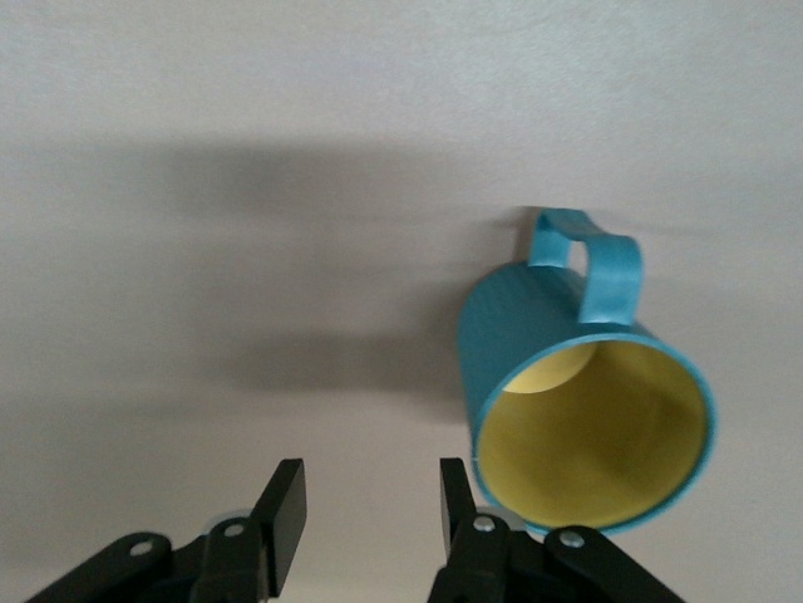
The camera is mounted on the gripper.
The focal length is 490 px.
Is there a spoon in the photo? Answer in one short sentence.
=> No, there is no spoon in view.
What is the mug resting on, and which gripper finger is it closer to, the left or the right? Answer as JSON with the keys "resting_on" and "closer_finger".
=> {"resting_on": "plain pale surface", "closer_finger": "right"}
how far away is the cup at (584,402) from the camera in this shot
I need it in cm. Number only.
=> 22.4
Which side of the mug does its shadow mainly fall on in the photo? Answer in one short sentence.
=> The shadow falls mainly to the left of the mug.
